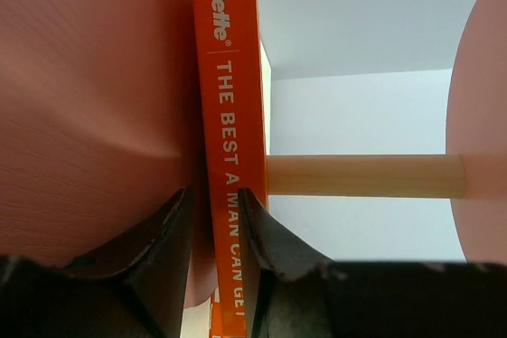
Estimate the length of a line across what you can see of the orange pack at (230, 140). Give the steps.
True size ≈ 2.4 cm
Edges: (206, 142), (264, 138)
Size in the image = √((264 - 206)² + (142 - 138)²) = 58 px
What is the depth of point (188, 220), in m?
0.128
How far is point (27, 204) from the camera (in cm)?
7.9
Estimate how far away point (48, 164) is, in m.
0.085
